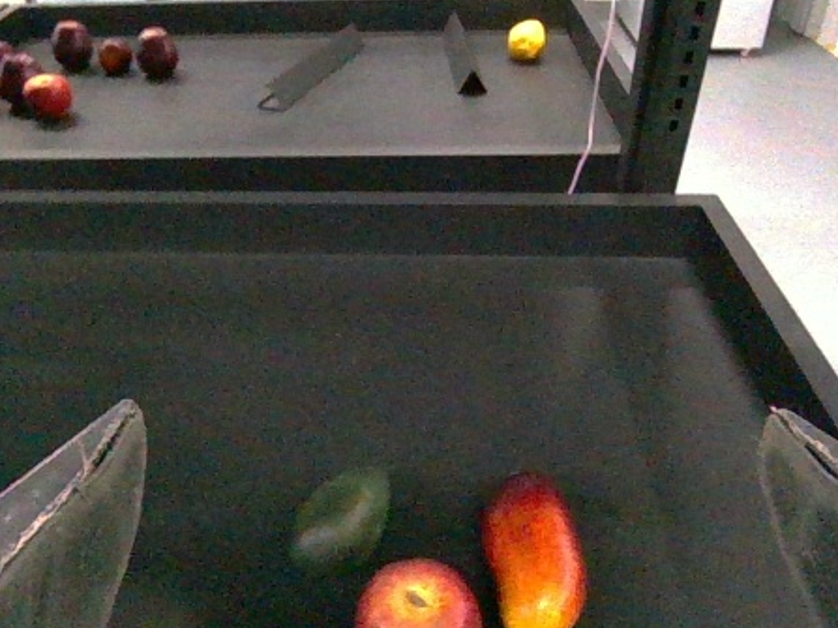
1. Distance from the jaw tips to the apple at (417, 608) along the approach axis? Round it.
~20 cm
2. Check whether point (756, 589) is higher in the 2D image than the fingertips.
no
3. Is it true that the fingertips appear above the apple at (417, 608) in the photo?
yes
